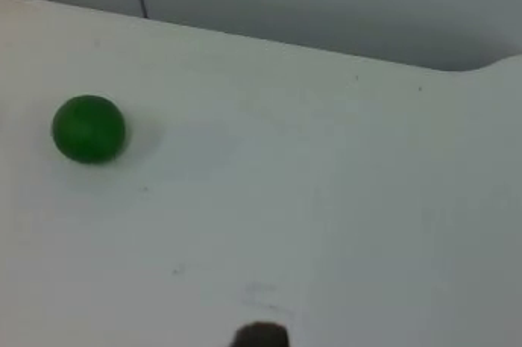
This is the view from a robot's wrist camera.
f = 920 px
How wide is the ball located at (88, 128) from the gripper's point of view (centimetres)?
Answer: approximately 4.7 centimetres
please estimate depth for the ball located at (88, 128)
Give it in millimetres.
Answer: approximately 577 millimetres
